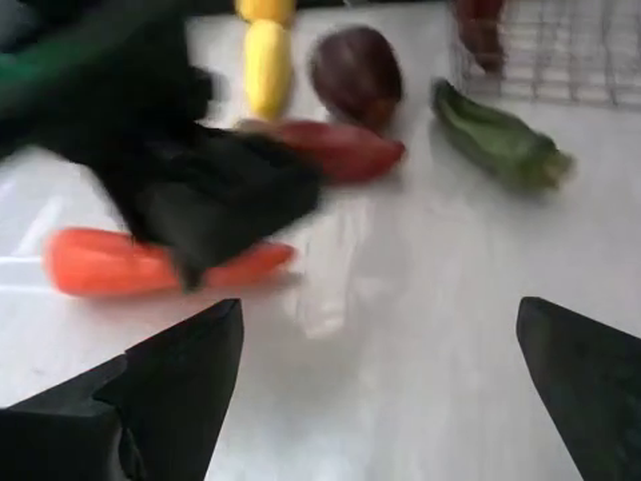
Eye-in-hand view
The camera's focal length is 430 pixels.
| proximity winner the carrot at (x=110, y=262) vs the spot at (x=429, y=52) | The carrot at (x=110, y=262). |
| nearest pick (the spot at (x=71, y=405), the spot at (x=303, y=139)) | The spot at (x=71, y=405). |
| the spot at (x=62, y=356) depth (from camera) | 0.252 metres. |
